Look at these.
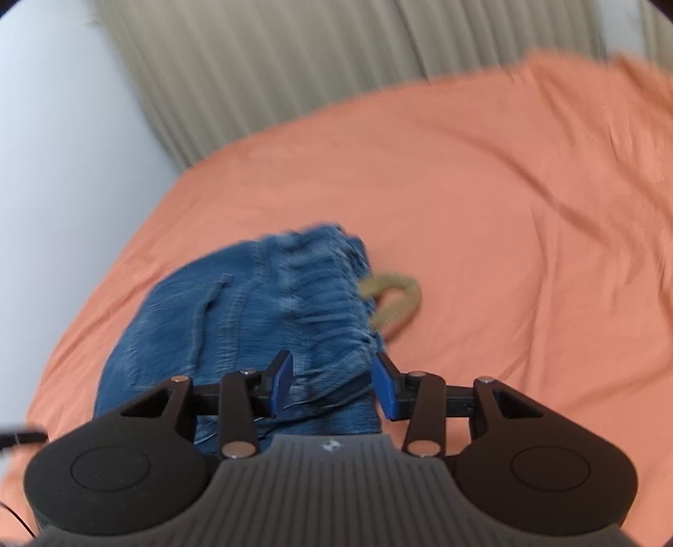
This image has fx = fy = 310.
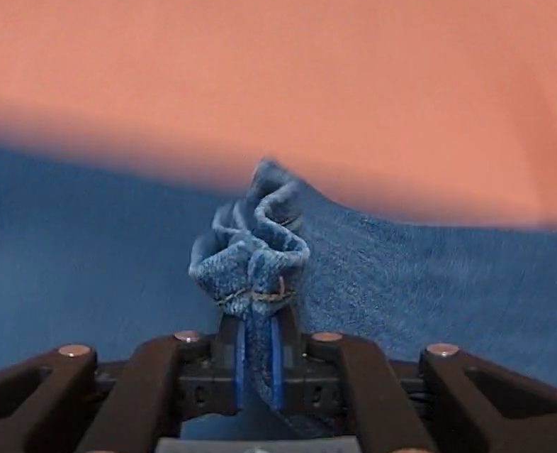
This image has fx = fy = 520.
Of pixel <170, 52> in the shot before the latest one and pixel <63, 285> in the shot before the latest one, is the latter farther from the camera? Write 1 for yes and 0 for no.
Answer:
0
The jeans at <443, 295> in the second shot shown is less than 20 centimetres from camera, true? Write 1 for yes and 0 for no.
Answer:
0
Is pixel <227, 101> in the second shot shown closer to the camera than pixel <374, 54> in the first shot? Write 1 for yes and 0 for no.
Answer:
1
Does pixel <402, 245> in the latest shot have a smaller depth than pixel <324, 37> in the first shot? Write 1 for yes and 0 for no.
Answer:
1
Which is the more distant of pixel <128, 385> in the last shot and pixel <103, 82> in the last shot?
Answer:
pixel <103, 82> in the last shot
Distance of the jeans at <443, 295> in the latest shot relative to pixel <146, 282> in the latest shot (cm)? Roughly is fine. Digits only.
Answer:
18
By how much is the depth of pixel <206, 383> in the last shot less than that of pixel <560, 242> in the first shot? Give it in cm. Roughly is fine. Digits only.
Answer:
8
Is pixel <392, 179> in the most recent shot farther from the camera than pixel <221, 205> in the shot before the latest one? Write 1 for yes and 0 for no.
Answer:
0
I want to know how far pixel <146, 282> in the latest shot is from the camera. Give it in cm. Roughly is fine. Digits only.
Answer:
31
